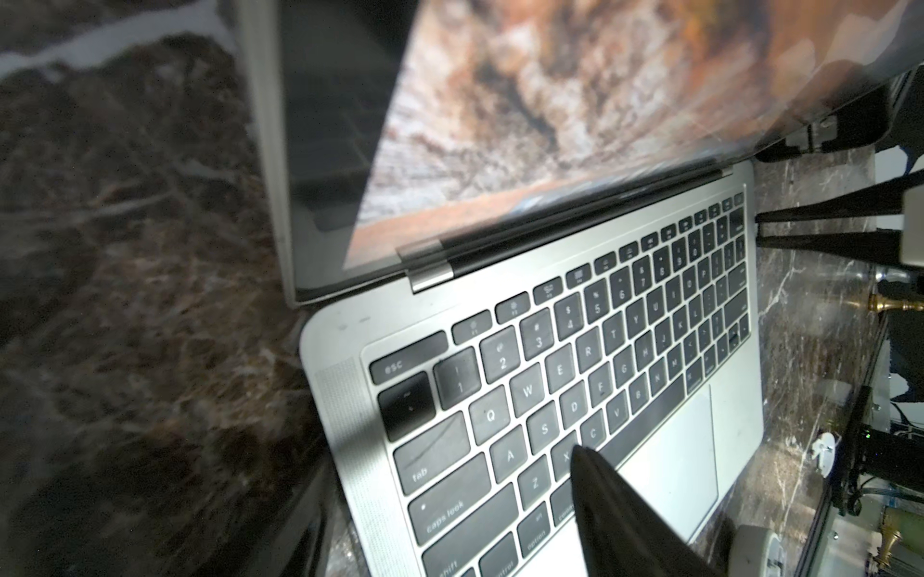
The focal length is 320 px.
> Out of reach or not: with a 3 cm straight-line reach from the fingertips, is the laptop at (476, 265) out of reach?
Yes
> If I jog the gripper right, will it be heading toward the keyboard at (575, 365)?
Yes
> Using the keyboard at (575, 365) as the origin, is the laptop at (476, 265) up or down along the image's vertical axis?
up
